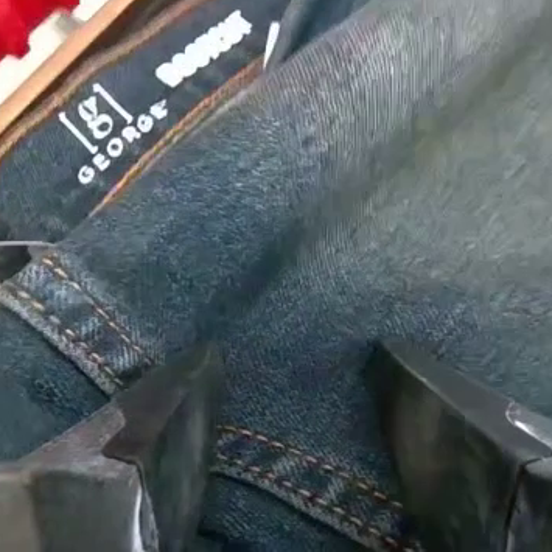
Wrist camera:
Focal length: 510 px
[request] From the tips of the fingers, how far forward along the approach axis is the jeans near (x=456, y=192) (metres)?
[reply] 0.021 m
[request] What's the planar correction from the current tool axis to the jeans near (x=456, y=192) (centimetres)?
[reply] right: 3.9 cm and up: 3.4 cm
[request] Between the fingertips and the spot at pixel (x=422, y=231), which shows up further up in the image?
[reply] the spot at pixel (x=422, y=231)
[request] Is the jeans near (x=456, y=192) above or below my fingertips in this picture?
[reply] above
